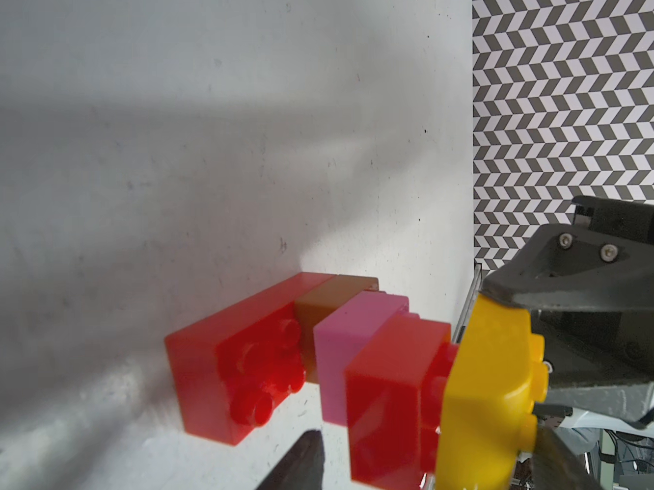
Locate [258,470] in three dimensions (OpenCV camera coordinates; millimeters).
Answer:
(-26, 86, 145)

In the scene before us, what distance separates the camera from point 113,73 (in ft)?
0.299

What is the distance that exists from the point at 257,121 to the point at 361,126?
87mm

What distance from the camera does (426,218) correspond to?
1.081 ft

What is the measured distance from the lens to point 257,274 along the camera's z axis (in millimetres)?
135

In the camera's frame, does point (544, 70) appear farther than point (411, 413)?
Yes

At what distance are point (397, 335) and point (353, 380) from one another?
2.1cm

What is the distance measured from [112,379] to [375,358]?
0.065m

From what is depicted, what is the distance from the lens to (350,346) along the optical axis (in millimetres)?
103

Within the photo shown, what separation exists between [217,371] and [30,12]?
0.268 ft

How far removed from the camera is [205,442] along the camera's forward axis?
12.2 centimetres

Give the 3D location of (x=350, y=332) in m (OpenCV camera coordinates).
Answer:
(0.008, 0.026, 0.103)

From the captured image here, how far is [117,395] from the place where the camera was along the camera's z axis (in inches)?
3.83

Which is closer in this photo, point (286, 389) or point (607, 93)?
point (286, 389)

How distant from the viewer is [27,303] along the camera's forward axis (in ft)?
0.269

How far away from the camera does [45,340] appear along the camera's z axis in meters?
0.085

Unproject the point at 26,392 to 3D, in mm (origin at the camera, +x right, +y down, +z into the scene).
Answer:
(-58, 28, 83)

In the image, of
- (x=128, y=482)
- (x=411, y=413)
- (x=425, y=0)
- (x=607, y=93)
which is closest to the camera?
(x=411, y=413)

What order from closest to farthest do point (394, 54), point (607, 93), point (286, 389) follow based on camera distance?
point (286, 389), point (394, 54), point (607, 93)

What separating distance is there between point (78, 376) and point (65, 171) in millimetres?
42

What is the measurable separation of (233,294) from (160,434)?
4.1 cm

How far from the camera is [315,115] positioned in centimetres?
15.9
